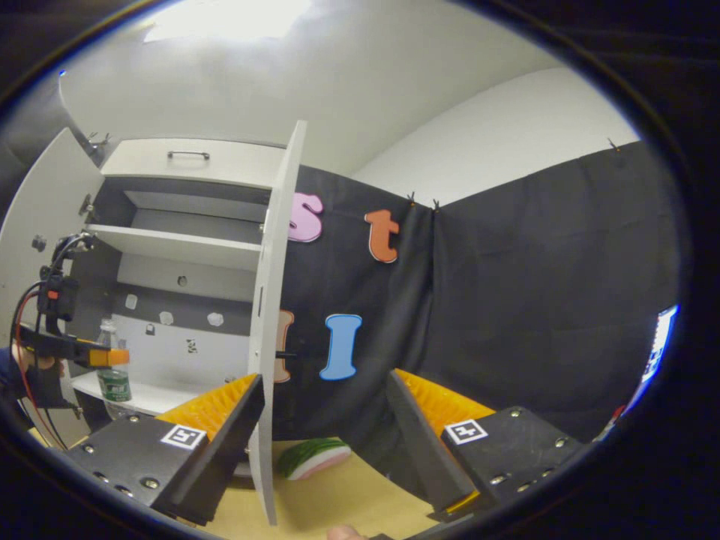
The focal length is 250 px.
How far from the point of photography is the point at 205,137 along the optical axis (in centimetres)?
44.0

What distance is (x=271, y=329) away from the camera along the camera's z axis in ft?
0.639

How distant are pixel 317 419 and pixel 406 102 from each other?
7.874 feet

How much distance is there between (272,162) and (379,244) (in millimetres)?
594

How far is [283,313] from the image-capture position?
2.524ft

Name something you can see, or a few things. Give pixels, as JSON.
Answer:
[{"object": "wooden tabletop", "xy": [335, 503]}]

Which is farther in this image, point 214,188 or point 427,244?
point 427,244

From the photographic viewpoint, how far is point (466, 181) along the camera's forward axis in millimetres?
1204

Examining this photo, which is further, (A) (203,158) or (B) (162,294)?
(B) (162,294)

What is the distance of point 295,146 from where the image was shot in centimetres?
24.4

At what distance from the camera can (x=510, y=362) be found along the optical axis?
0.662 meters

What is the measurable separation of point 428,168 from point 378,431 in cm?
177.6

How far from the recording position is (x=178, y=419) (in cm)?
6.2

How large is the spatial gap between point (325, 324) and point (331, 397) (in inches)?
13.02

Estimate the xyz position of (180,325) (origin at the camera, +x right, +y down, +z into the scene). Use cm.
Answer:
(-52.5, 18.7, 55.0)

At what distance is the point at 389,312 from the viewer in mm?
958

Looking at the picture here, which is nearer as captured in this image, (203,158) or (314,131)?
(203,158)

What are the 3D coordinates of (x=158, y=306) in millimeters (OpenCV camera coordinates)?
(-594, 123, 524)
